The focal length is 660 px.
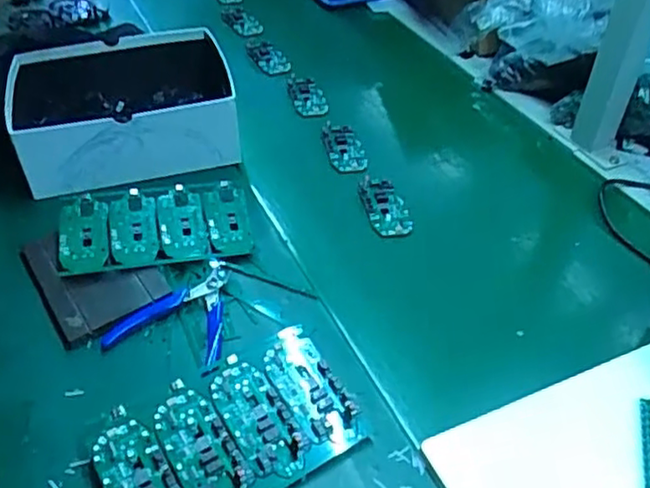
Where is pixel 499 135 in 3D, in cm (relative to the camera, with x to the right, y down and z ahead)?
(26.6, -16.7, 101.0)

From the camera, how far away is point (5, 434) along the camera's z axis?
498 mm

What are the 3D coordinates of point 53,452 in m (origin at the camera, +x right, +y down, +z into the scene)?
(-0.201, 0.154, 0.487)

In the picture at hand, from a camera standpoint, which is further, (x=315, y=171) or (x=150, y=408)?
(x=315, y=171)

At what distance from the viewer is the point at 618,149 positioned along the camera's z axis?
33.47 inches

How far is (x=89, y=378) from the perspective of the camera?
0.532 m

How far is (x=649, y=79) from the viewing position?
84.7 cm

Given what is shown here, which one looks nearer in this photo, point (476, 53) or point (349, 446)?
point (349, 446)

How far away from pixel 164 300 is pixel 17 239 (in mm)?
177

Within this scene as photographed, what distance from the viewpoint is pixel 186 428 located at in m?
0.486

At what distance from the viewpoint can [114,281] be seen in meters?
0.592

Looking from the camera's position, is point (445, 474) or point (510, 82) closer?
point (445, 474)

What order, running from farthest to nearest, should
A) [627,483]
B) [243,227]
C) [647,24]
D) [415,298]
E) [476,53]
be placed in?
[476,53]
[415,298]
[647,24]
[243,227]
[627,483]

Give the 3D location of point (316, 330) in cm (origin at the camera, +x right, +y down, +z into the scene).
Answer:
(-0.7, 7.5, 57.4)

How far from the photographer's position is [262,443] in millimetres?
488

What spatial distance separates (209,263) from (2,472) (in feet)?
0.791

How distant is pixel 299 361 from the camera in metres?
0.534

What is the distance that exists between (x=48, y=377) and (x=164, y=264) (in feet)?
0.453

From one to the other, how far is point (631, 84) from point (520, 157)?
0.219 meters

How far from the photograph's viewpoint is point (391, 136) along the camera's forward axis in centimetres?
112.9

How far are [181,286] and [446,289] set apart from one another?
0.485 meters

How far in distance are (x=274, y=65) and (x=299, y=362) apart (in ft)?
1.826

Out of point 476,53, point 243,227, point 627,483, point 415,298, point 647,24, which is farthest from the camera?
point 476,53
